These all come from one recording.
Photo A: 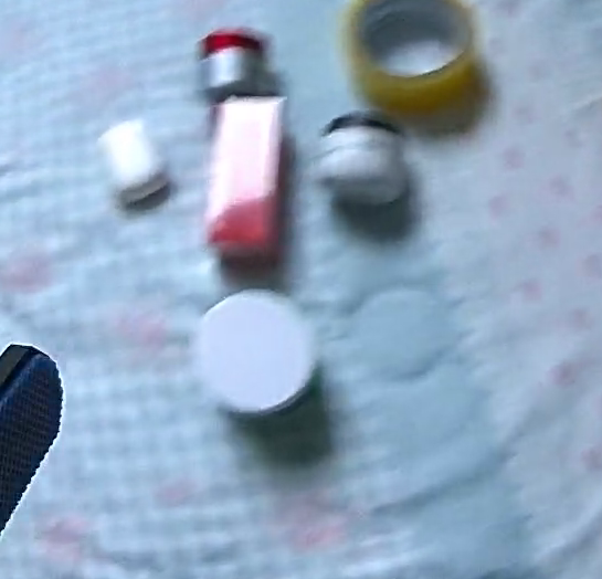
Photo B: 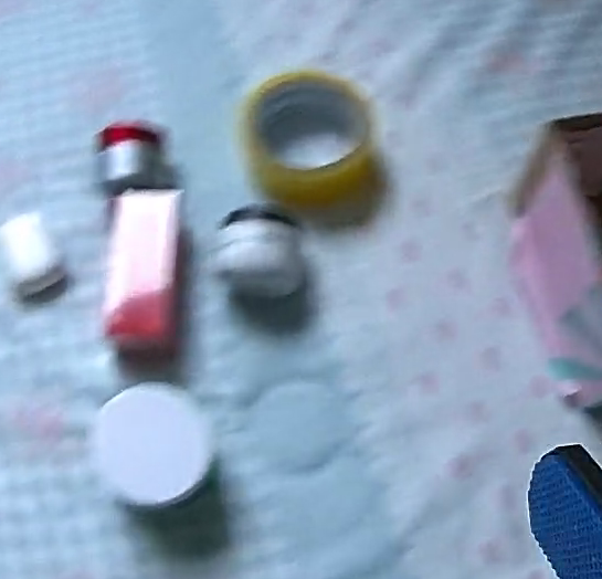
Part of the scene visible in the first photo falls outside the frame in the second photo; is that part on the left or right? Left.
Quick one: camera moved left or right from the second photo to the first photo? Left.
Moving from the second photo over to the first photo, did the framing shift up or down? Down.
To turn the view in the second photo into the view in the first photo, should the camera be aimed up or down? Down.
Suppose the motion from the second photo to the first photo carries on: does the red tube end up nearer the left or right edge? Right.
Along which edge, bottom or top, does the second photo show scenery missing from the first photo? Top.
